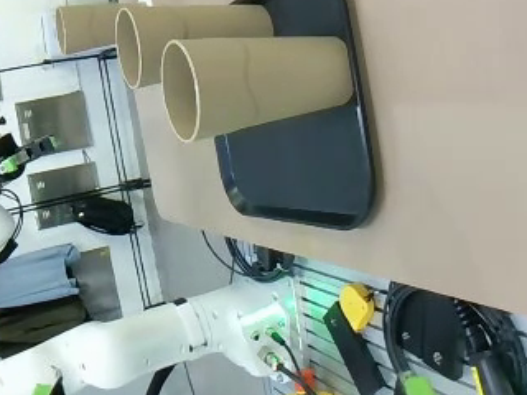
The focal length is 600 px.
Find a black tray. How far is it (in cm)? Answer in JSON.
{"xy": [302, 170], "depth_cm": 64.7}
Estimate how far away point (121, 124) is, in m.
4.437
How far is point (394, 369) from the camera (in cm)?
79.8
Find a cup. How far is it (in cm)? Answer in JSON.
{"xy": [224, 88], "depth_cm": 45.7}
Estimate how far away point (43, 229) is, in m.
4.289
